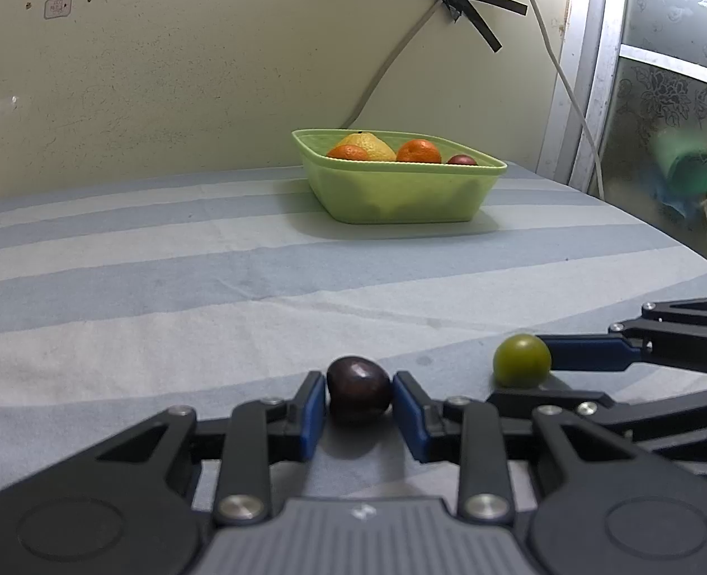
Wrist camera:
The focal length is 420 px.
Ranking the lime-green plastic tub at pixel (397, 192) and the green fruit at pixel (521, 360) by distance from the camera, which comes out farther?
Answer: The lime-green plastic tub
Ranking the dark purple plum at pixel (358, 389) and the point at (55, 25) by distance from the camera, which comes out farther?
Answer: The point at (55, 25)
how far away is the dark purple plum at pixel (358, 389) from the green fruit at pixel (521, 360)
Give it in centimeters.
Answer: 7.5 cm
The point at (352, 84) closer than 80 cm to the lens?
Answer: Yes
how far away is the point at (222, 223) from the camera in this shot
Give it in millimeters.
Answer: 310 mm
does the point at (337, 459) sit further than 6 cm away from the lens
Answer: Yes
